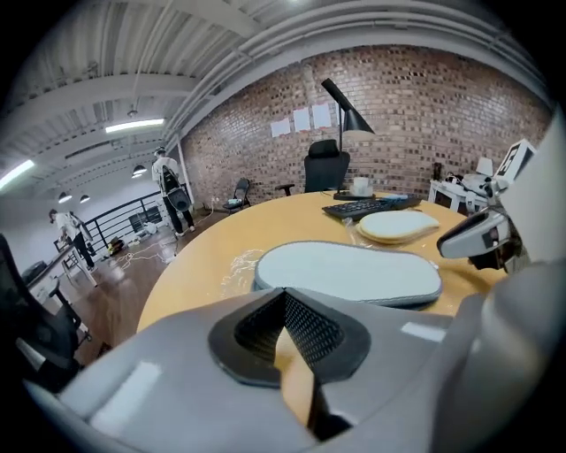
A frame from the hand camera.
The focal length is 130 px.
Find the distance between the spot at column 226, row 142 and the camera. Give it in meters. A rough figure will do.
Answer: 2.3
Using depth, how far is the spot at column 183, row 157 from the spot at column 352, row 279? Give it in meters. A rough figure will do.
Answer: 5.1
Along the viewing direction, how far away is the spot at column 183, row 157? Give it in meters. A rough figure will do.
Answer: 3.4
